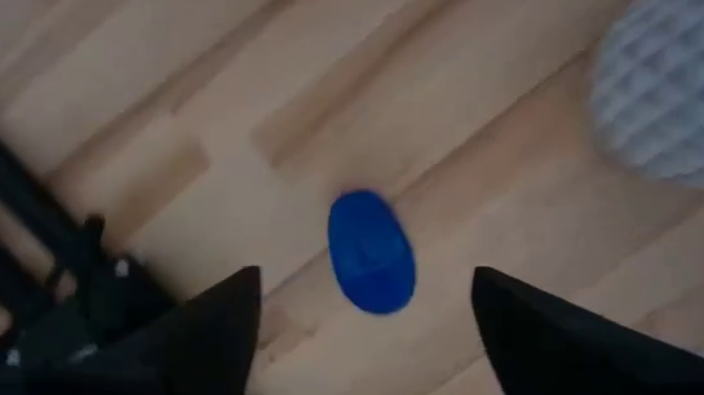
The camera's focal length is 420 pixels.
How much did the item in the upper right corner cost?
The photo can't tell us its price.

Determine the distance from the point seen at (371, 252) to the surface at (388, 171).
About 0.095 m.

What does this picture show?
A smooth blue oval object lies on a wooden surface between two dark gripper fingers, with part of a pale, rounded, textured object at the upper right.

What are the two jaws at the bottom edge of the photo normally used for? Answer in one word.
Grasping

What is the depth value of the point seen at (371, 252)?
About 0.205 m.

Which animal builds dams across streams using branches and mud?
The beaver builds dams across streams.

